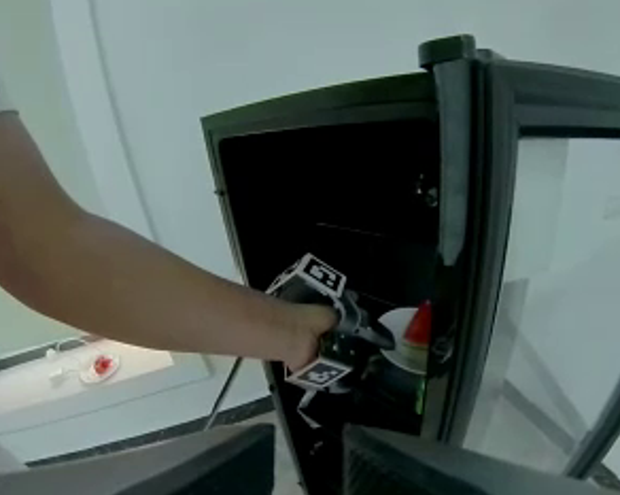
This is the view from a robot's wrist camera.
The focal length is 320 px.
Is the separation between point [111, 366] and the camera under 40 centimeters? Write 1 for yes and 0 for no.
0
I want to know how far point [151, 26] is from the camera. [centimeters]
Point [151, 26] sits about 64.1 centimeters away.
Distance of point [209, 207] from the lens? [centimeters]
That's 83.8 centimeters.
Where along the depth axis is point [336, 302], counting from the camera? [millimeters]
Around 374 millimeters.
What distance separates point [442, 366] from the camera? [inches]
I'd say 8.6 inches.
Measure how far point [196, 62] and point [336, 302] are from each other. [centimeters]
~67.9 centimeters
